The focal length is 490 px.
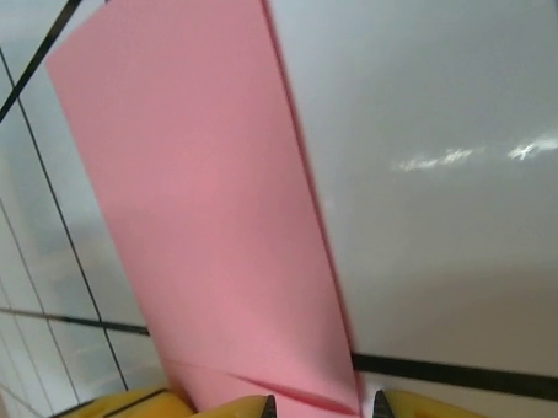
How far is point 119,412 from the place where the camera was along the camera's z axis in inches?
6.11

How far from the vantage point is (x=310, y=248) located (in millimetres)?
94

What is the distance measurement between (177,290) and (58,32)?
0.282 feet

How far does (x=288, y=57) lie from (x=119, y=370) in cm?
17.4

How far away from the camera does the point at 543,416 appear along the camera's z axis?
0.065 metres

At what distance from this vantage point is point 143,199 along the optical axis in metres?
0.143

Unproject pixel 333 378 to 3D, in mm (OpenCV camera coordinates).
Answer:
(11, 35, 99)

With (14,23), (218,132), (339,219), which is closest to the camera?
(339,219)

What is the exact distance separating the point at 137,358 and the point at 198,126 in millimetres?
116

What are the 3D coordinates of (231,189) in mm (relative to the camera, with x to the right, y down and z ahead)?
(-10, -4, 108)

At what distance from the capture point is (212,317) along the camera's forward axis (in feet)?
0.431

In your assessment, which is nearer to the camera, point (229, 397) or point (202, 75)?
point (202, 75)

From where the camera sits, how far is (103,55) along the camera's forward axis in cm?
13.6

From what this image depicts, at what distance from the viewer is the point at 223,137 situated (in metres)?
0.105

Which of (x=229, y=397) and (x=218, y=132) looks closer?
(x=218, y=132)

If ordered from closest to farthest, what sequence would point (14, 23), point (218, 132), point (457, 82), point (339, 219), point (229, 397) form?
point (457, 82) → point (339, 219) → point (218, 132) → point (229, 397) → point (14, 23)

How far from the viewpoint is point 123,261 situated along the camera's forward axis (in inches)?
6.61

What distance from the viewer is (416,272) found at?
0.249 feet

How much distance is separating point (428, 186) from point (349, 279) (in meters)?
0.026

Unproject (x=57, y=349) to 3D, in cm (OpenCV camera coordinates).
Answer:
(-13.1, 8.4, 29.2)

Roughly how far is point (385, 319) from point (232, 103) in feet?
0.169

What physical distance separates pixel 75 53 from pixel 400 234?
4.64 inches

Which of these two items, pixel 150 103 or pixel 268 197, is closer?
pixel 268 197
